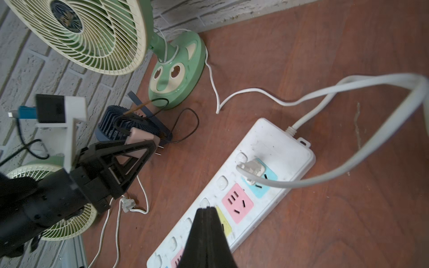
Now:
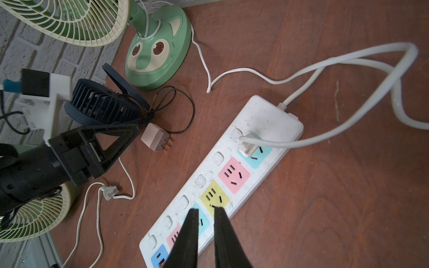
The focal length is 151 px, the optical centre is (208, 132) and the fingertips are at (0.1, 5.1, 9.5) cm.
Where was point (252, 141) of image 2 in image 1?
[255, 168]
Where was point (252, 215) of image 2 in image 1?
[258, 249]
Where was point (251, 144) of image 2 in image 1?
[255, 171]
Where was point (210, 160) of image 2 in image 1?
[214, 184]
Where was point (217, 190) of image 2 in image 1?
[220, 217]
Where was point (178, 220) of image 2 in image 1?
[182, 243]
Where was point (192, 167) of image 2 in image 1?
[200, 188]
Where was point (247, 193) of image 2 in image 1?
[250, 224]
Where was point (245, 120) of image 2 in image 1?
[250, 144]
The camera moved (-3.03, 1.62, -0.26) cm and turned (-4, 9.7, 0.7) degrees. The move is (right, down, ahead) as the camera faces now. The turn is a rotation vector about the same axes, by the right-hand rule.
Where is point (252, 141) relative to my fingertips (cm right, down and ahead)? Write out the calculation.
In image 1: (255, 168)
Lens distortion: small
With the camera's turn undone = (255, 168) rotated by (4, -9.7, -0.7) degrees = (228, 156)
Shift in x = 228 − 252 = -24 px
Pixels from centre = 228 − 208 = 20 px
Depth = (focal length × move right − pixels from centre × move ahead) / shift = (151 × (-3.03) − 20 × (-0.26)) / (-24) = (-457.53 − (-5.2)) / (-24) = -452.33 / (-24) = 18.8 cm
Right of the camera ≈ 5.4 cm
Down from the camera ≈ 1.0 cm
Offset = (right, down, depth) − fingertips = (5.4, 1.0, 18.8) − (0.1, 5.1, 9.5) = (5.3, -4.1, 9.3) cm
Between the fingers? no
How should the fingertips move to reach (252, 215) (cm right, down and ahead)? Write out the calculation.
In image 1: (258, 249)
Lens distortion: small
With the camera's turn undone = (258, 249) rotated by (4, -9.7, -0.7) degrees = (230, 228)
Shift in x = 230 − 252 = -22 px
Pixels from centre = 230 − 208 = 22 px
Depth = (focal length × move right − pixels from centre × move ahead) / shift = (151 × (-3.03) − 22 × (-0.26)) / (-22) = (-457.53 − (-5.72)) / (-22) = -451.81 / (-22) = 20.5 cm
Right of the camera ≈ 6.0 cm
Down from the camera ≈ 10.6 cm
Offset = (right, down, depth) − fingertips = (6.0, 10.6, 20.5) − (0.1, 5.1, 9.5) = (5.9, 5.5, 11.0) cm
Between the fingers? no
